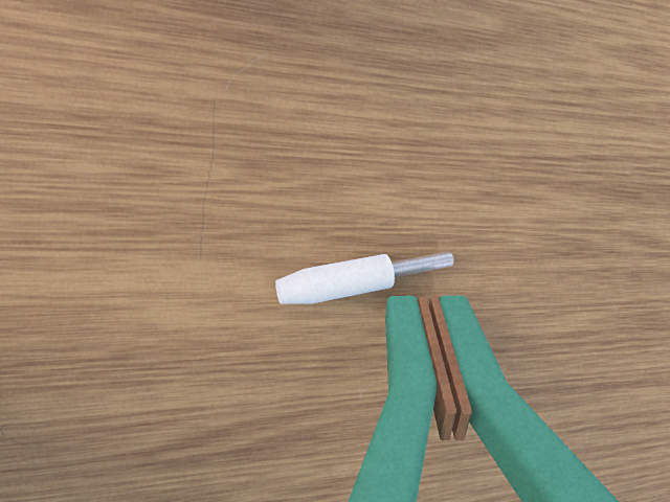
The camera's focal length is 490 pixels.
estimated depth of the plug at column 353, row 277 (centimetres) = 12
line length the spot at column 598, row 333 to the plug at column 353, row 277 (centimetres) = 9
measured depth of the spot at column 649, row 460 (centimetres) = 17
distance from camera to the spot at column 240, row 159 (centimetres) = 11
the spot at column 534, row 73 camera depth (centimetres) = 13
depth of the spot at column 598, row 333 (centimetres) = 15
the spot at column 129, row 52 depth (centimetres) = 10
